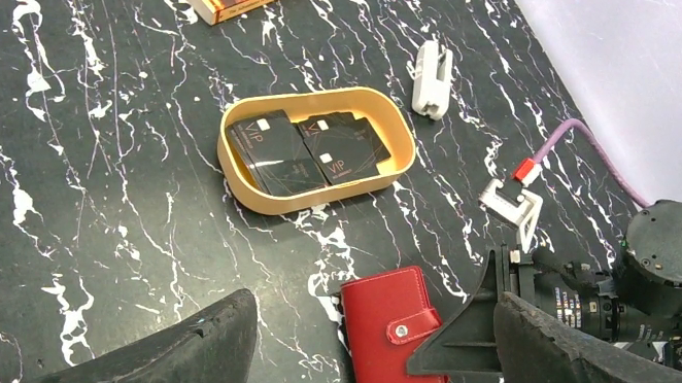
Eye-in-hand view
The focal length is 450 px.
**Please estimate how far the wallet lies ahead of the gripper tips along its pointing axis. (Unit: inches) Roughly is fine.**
Approx. 5 inches

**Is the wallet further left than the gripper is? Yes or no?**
No

